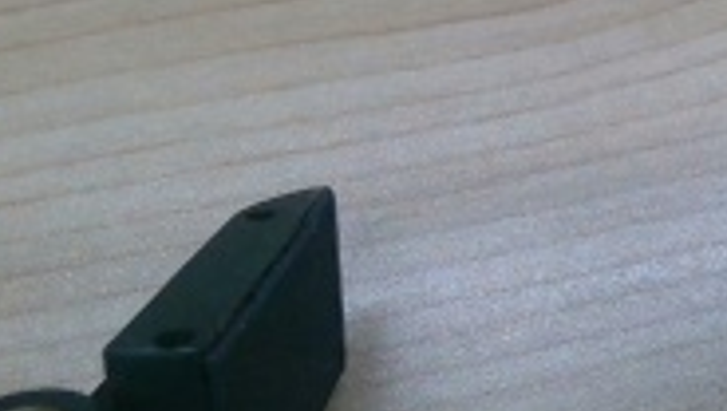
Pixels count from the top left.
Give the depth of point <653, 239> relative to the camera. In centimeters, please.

About 11.8 cm

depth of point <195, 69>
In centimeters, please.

About 14.3 cm

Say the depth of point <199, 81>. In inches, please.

About 5.6 in

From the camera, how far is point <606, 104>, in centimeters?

About 12.9 cm

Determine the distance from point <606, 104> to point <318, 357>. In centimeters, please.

About 6.5 cm

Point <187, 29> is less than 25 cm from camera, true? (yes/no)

Yes

